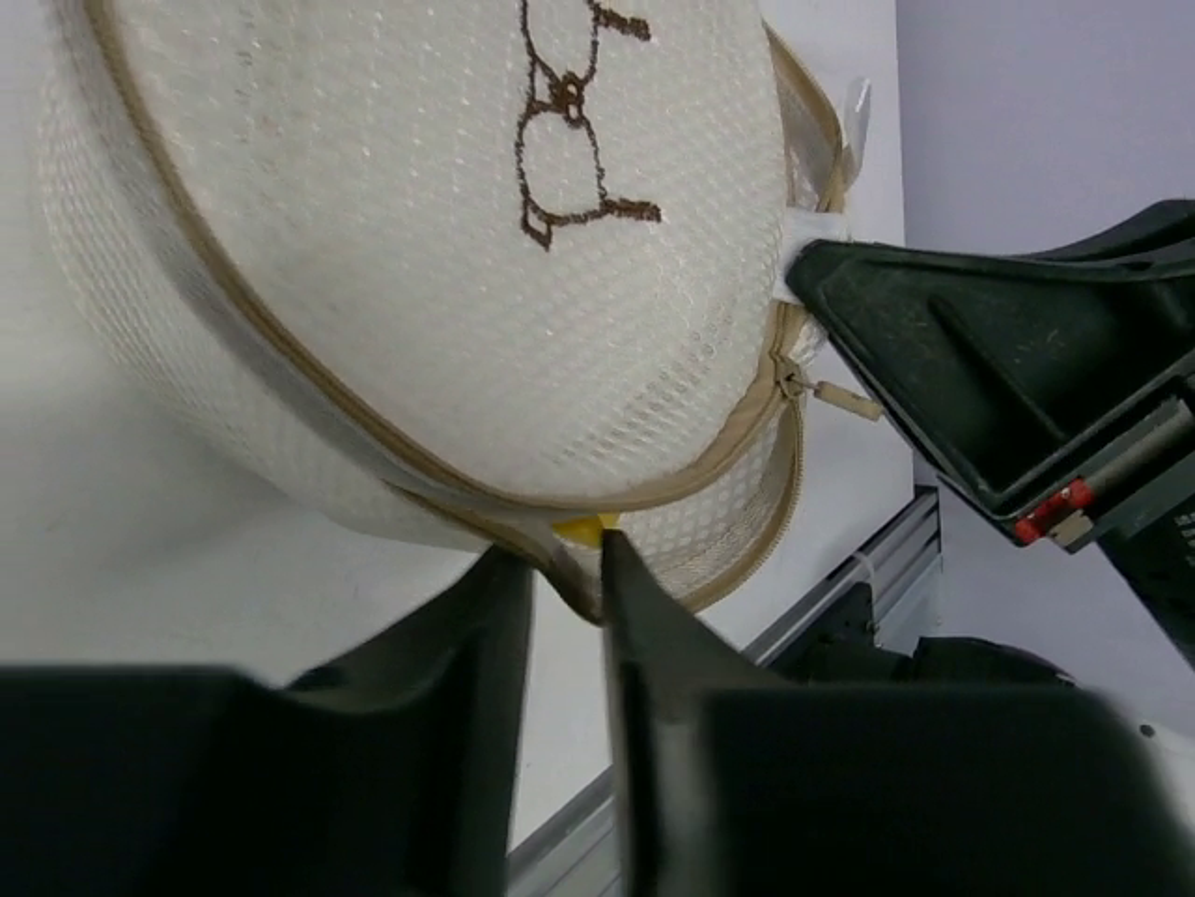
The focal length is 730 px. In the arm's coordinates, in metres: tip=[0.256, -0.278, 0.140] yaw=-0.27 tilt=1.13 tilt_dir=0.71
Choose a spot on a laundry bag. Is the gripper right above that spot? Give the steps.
Laundry bag: pixel (437, 256)
Spot straight below the gripper: (277, 498)
Offset right in the picture: about -0.035 m (measured in the arm's xy plane; from this camera angle, the point appears right of the landing spot)
Offset up in the picture: about 0.051 m
Picture right, in the arm's axes = (cos(yaw), sin(yaw)) = (cos(-0.27), sin(-0.27)) = (0.964, -0.267)
Picture up, in the arm's axes = (-sin(yaw), cos(yaw)) = (0.267, 0.964)
Move = offset right * picture right + offset up * picture up = -0.035 * (0.964, -0.267) + 0.051 * (0.267, 0.964) = (-0.020, 0.059) m
Target = tip + move = (0.256, -0.278) + (-0.020, 0.059) = (0.236, -0.219) m
Distance to move = sqrt((-0.020)^2 + 0.059^2) = 0.062 m
Lined up (within 0.02 m)? 0.062 >= 0.02, so no
